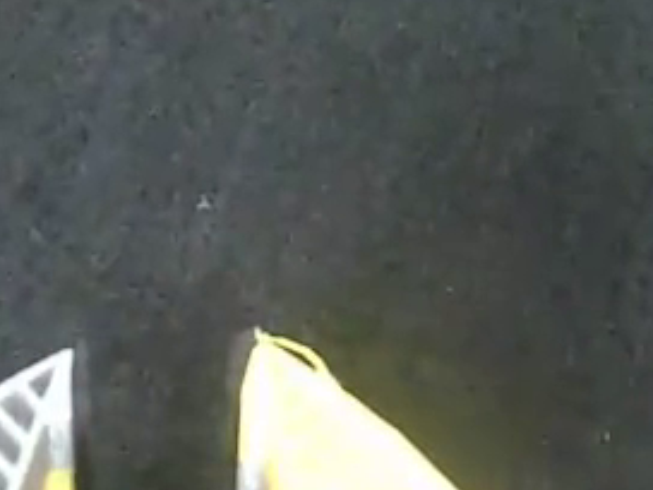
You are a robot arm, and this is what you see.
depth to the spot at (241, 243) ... 170 millimeters
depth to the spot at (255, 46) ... 175 millimeters
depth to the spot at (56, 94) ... 163 millimeters
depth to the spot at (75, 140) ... 163 millimeters
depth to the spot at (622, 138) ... 197 millimeters
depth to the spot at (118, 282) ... 163 millimeters
